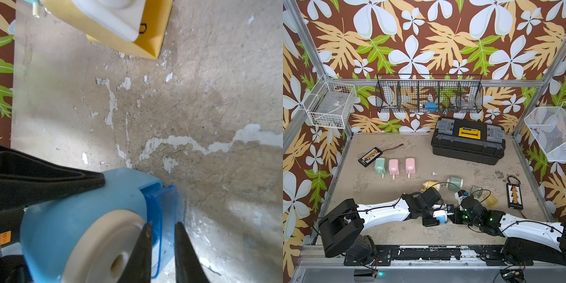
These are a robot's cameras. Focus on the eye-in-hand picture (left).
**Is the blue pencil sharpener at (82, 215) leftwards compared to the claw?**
yes

